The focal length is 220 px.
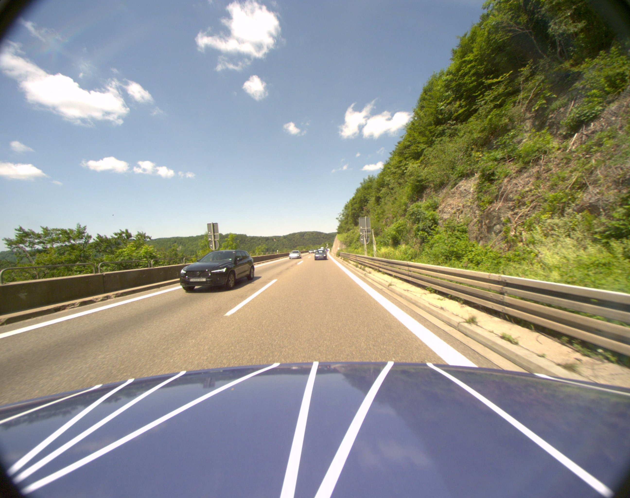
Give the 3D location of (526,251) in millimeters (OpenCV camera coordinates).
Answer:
(6825, -14, 7169)

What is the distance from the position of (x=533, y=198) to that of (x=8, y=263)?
2480 centimetres

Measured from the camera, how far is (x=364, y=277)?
11917 millimetres

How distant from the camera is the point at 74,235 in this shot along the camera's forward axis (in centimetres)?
1527

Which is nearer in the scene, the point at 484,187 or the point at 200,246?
the point at 484,187

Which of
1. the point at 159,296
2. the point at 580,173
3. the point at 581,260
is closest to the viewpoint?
the point at 581,260

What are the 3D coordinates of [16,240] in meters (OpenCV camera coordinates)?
(-17.29, -0.63, 12.76)

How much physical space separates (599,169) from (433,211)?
8454 millimetres

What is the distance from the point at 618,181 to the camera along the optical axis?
5.42 m

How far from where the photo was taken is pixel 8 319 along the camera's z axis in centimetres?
545

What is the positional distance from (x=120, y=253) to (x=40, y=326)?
11.0 meters

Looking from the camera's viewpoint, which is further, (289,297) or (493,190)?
(493,190)

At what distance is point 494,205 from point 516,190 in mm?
1349

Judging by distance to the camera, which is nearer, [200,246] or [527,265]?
[527,265]

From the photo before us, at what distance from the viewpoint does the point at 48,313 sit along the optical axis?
5912 millimetres

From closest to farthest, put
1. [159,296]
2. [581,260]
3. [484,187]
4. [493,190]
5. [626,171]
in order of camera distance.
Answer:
[581,260] < [626,171] < [159,296] < [493,190] < [484,187]

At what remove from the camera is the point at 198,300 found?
764 centimetres

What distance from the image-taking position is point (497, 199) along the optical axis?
9.79 metres

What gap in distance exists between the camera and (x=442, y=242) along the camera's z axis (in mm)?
10332

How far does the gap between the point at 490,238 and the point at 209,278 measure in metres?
11.7

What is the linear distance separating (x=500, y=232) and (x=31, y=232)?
24.8 metres

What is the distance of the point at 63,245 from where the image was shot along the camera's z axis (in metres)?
14.9

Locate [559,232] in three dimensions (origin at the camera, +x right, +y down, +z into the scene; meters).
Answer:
(7.04, -0.54, 6.41)
